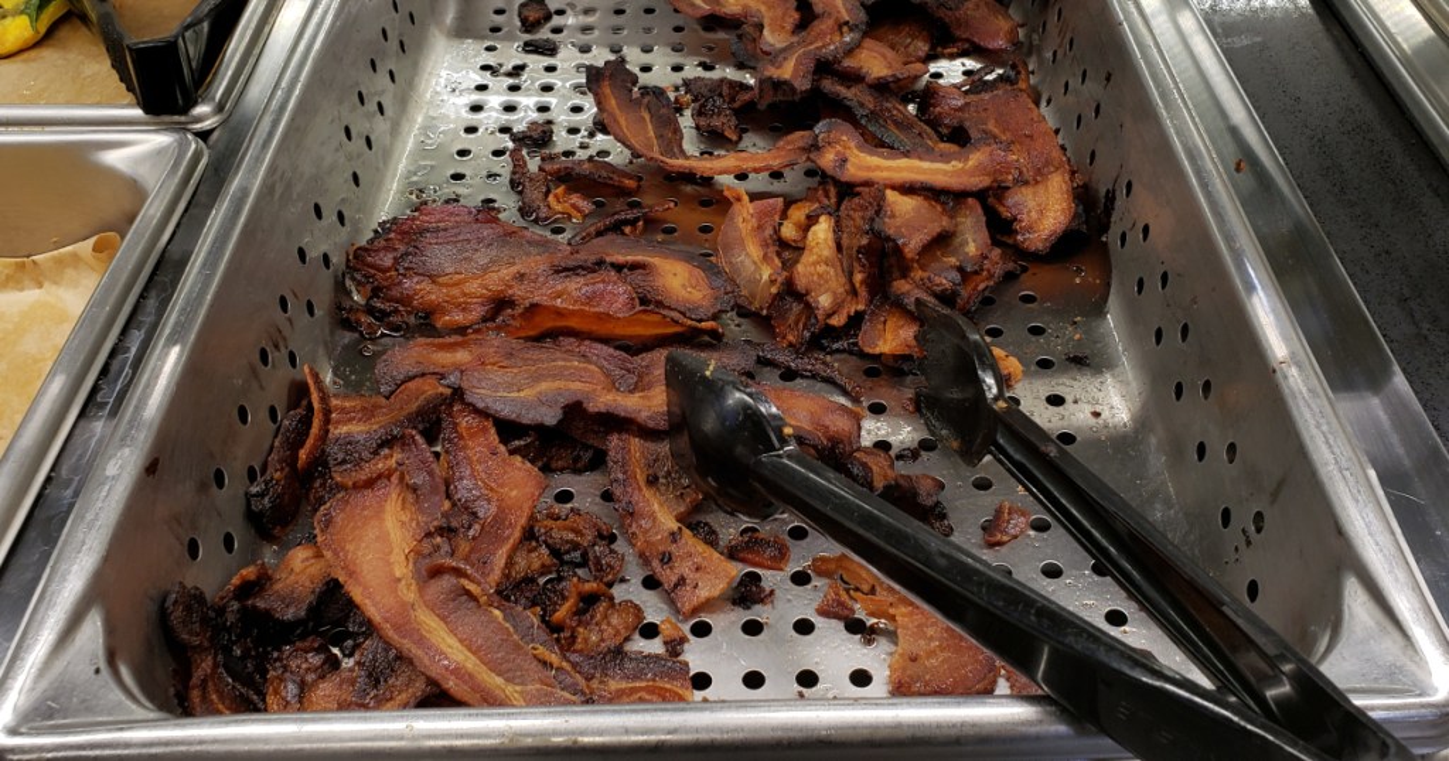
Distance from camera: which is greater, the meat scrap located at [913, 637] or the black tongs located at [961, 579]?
Looks like the meat scrap.
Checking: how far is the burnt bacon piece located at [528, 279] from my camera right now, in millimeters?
It's roughly 466 mm from the lens.
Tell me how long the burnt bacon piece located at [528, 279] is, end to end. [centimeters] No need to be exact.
Estimated 13 cm.
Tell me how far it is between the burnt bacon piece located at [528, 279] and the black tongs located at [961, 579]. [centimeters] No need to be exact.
About 21 cm, straight-line.
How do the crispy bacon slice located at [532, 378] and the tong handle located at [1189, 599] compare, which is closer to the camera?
Closer: the tong handle
